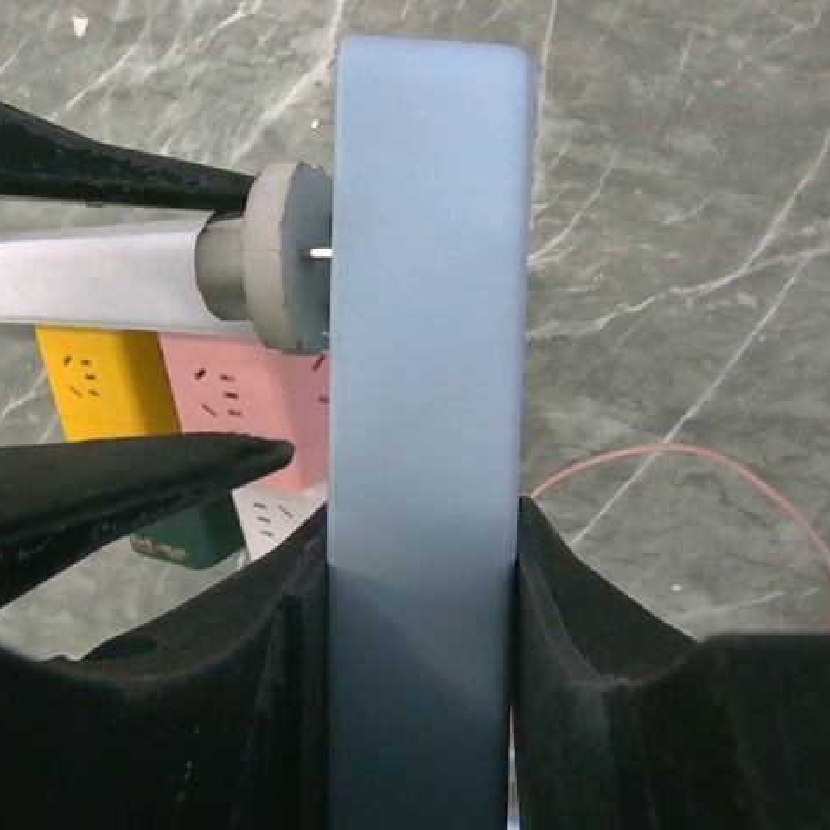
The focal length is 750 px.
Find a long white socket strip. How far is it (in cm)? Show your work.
Position in the image: (434, 99)
Opposite edges: (328, 431), (520, 437)
Apparent span = sqrt((520 - 328)**2 + (437 - 431)**2) = 192 px
Actual span ~ 2.7 cm
Depth = focal length * actual span / apparent span = 750 * 2.7 / 192 = 10.5 cm
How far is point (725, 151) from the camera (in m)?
0.34
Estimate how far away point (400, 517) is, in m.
0.10
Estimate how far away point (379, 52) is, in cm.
10.0
